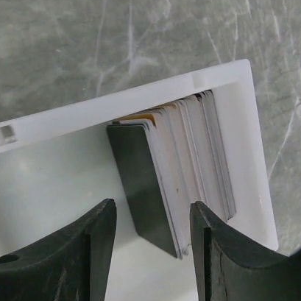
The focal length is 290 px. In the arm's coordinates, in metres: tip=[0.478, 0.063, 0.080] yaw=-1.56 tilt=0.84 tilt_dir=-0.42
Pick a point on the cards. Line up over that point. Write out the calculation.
Cards: at (184, 162)
Where the gripper would land: (120, 181)
Error right in the picture ≈ 0.029 m
Error up in the picture ≈ 0.018 m
Picture right, in the arm's axes = (cos(yaw), sin(yaw)) = (cos(-1.56), sin(-1.56)) = (0.011, -1.000)
Picture up, in the arm's axes = (-sin(yaw), cos(yaw)) = (1.000, 0.011)
Move = error right * picture right + error up * picture up = 0.029 * (0.011, -1.000) + 0.018 * (1.000, 0.011) = (0.018, -0.029) m
New position = tip + move = (0.478, 0.063) + (0.018, -0.029) = (0.496, 0.034) m
Length of the move = sqrt(0.018^2 + (-0.029)^2) = 0.034 m
Lined up before moving (within 0.02 m)? 0.034 >= 0.02, so no
